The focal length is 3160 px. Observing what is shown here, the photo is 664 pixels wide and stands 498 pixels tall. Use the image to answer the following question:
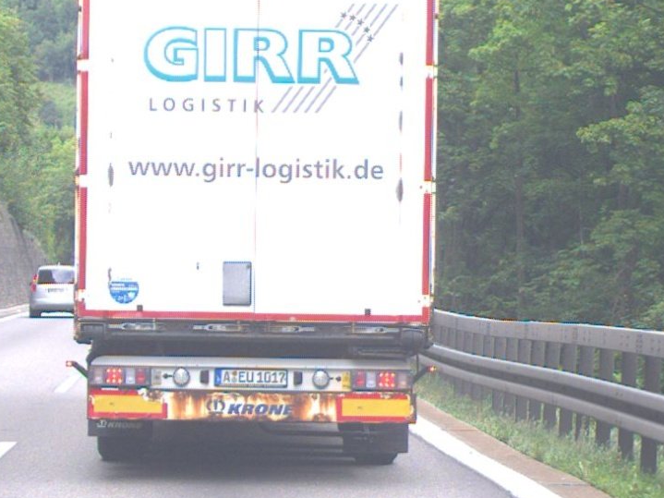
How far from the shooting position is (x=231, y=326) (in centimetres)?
2173

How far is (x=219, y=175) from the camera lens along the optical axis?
71.1 ft

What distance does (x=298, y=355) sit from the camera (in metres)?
25.5

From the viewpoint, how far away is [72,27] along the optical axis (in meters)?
21.7

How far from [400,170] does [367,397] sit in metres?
1.60

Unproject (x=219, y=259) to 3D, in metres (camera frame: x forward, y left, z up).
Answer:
(21.71, 0.77, -0.07)

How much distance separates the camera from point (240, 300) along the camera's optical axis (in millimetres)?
21719

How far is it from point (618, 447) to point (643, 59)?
31809 millimetres

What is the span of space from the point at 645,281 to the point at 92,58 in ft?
146

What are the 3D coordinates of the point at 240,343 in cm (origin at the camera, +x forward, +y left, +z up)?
(2166, 62, -64)

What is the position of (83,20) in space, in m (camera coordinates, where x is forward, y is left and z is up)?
(21.64, 1.70, 1.55)

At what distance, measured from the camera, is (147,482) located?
22.5 metres

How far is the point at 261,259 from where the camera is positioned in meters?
21.7

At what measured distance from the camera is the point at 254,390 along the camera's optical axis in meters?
22.1

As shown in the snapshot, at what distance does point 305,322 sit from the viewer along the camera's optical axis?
21.7 meters

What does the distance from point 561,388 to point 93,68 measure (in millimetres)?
9291
